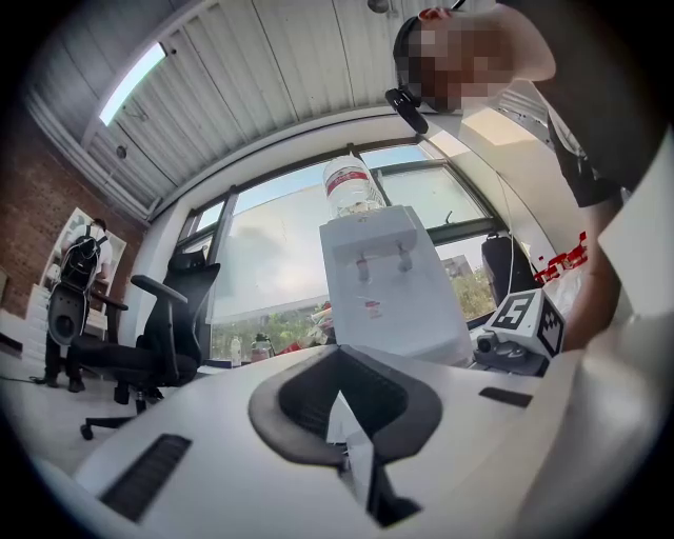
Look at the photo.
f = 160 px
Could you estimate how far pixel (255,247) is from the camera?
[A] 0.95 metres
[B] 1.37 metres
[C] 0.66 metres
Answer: [B]
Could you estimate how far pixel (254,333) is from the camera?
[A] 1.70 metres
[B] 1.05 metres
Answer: [B]
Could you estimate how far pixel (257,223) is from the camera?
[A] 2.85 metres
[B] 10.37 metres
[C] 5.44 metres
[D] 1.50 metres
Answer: [D]
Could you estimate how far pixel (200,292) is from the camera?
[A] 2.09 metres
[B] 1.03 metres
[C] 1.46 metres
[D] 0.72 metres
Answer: [D]
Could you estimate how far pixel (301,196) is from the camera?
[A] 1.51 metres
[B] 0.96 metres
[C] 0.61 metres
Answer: [A]
